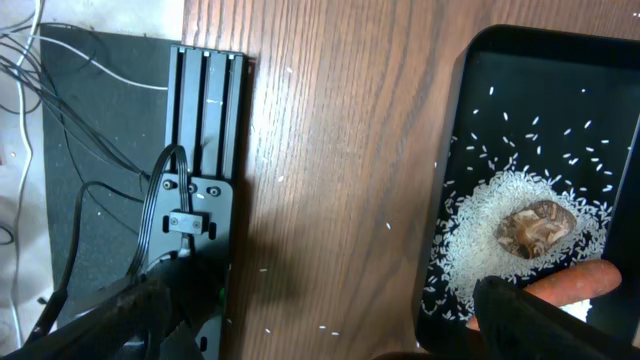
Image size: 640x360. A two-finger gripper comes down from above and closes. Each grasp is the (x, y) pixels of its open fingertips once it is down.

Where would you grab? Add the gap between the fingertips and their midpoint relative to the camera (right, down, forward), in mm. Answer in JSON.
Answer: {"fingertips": [[497, 201], [548, 256]], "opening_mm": 73, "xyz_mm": [181, 44, 291]}

